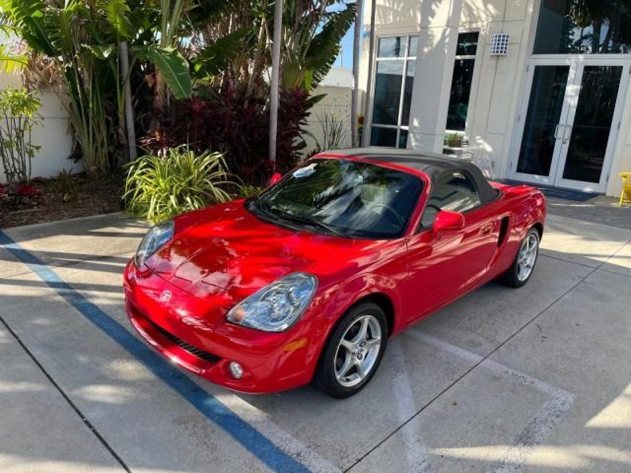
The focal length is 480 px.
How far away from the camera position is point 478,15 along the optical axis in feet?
35.3

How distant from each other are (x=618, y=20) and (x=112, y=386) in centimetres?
1092

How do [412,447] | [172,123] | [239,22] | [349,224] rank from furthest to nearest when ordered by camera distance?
[239,22] → [172,123] → [349,224] → [412,447]

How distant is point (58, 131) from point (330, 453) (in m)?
7.66

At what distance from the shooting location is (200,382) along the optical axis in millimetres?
3150

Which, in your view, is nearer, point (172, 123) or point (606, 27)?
point (172, 123)

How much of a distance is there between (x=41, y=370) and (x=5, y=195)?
433 centimetres

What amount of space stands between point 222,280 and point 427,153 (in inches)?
99.4

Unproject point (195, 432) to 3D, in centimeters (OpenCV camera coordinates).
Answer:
(-67, 110, 271)

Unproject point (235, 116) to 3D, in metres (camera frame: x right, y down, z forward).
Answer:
(-1.25, -1.86, 7.50)

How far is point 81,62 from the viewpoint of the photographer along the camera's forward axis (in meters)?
7.42

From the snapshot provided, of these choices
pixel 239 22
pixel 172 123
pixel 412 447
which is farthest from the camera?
pixel 239 22

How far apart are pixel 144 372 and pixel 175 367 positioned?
20cm

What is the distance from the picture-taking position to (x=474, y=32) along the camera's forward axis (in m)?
10.9

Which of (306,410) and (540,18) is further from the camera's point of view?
(540,18)

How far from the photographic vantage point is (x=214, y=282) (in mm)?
2889

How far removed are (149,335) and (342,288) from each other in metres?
1.26

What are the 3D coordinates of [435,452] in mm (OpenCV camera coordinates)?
(664, 1194, 2672)

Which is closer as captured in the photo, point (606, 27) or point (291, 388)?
point (291, 388)

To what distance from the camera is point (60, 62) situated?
7.48 metres

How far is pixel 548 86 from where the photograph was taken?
33.7 feet

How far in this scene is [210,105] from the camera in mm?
7273

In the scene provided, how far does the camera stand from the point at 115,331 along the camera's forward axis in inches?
145
